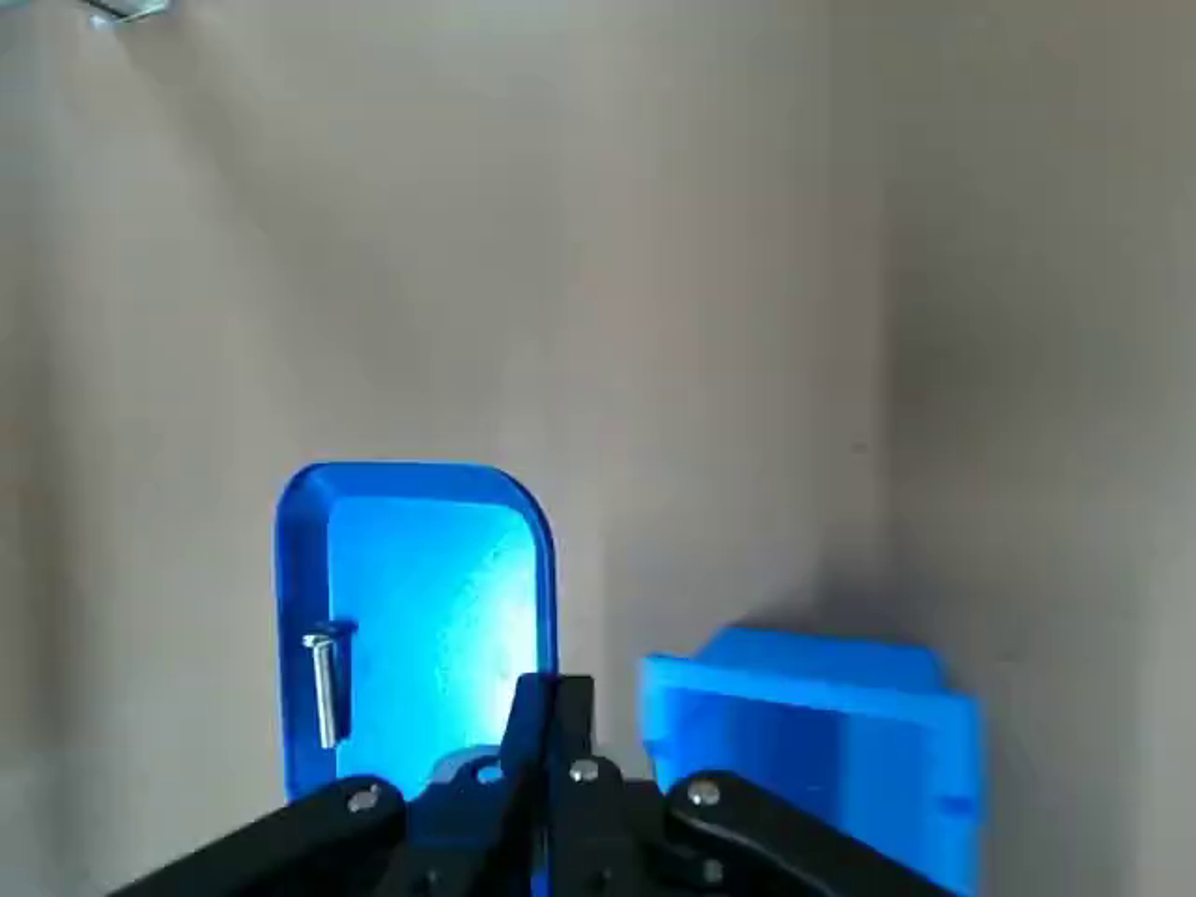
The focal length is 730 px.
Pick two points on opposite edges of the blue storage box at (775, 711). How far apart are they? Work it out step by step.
Real size ≈ 11.6 cm
Edge pixels: (643, 665), (981, 785)
Size in pixels = sqrt((981 - 643)^2 + (785 - 665)^2) = 359 px
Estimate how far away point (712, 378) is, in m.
0.330
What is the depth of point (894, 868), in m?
0.086
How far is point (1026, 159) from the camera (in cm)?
27.1
